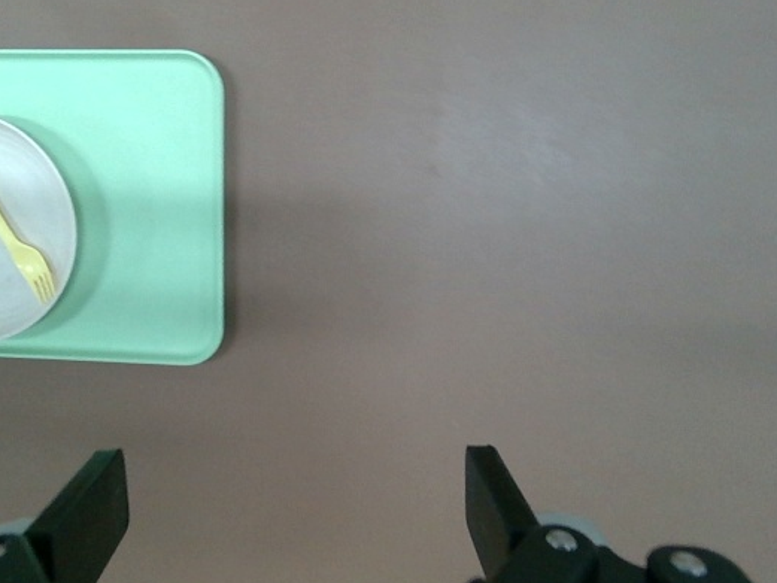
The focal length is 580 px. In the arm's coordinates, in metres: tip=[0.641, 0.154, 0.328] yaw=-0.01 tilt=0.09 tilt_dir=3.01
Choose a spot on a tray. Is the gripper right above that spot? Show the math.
Tray: at (154, 185)
Spot straight below the gripper: (353, 276)
Gap right in the picture ≈ -0.168 m
Gap up in the picture ≈ 0.079 m
Picture right, in the arm's axes = (cos(yaw), sin(yaw)) = (cos(-0.01), sin(-0.01)) = (1.000, -0.010)
Picture up, in the arm's axes = (-sin(yaw), cos(yaw)) = (0.010, 1.000)
Move = gap right × picture right + gap up × picture up = -0.168 × (1.000, -0.010) + 0.079 × (0.010, 1.000) = (-0.167, 0.081) m
Goal = tip + move = (0.641, 0.154) + (-0.167, 0.081) = (0.474, 0.235) m
Distance to move = √((-0.167)² + 0.081²) = 0.186 m
Lined up (within 0.02 m)? 0.186 ≥ 0.02, so no
